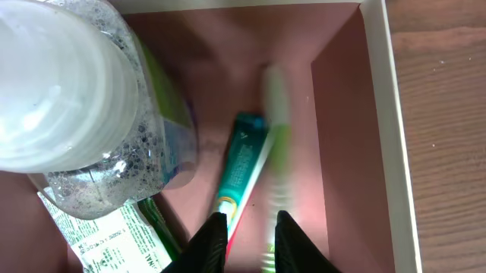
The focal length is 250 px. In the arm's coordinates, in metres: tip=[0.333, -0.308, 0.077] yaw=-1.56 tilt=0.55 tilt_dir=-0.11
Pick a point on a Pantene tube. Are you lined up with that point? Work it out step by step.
Pantene tube: at (252, 142)
Going straight down, the gripper lands at: (235, 195)
Gap right in the picture ≈ 0.011 m
Gap up in the picture ≈ 0.036 m
Picture right, in the arm's axes = (cos(yaw), sin(yaw)) = (cos(-1.56), sin(-1.56)) = (0.011, -1.000)
Picture up, in the arm's axes = (-sin(yaw), cos(yaw)) = (1.000, 0.011)
Move = gap right × picture right + gap up × picture up = 0.011 × (0.011, -1.000) + 0.036 × (1.000, 0.011) = (0.036, -0.011) m
New position = tip + move = (0.333, -0.308) + (0.036, -0.011) = (0.369, -0.319) m
Length of the move = √(0.036² + (-0.011)²) = 0.038 m
Lined up (within 0.02 m)? 0.038 ≥ 0.02, so no
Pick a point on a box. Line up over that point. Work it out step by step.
Box: at (215, 39)
Going straight down, the gripper lands at: (235, 195)
Gap right in the picture ≈ -0.017 m
Gap up in the picture ≈ 0.116 m
Picture right, in the arm's axes = (cos(yaw), sin(yaw)) = (cos(-1.56), sin(-1.56)) = (0.011, -1.000)
Picture up, in the arm's axes = (-sin(yaw), cos(yaw)) = (1.000, 0.011)
Move = gap right × picture right + gap up × picture up = -0.017 × (0.011, -1.000) + 0.116 × (1.000, 0.011) = (0.116, 0.018) m
New position = tip + move = (0.333, -0.308) + (0.116, 0.018) = (0.449, -0.290) m
Length of the move = √(0.116² + 0.018²) = 0.117 m
Lined up before moving (within 0.02 m)? 0.117 ≥ 0.02, so no
